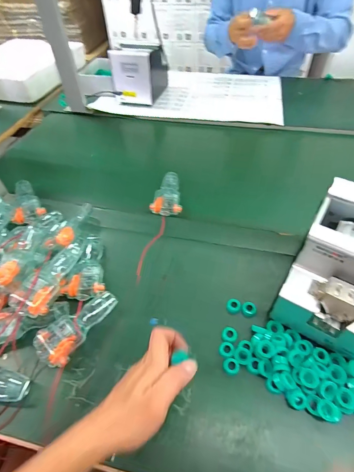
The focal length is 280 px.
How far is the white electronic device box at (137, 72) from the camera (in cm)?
89.4
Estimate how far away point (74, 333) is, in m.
0.41
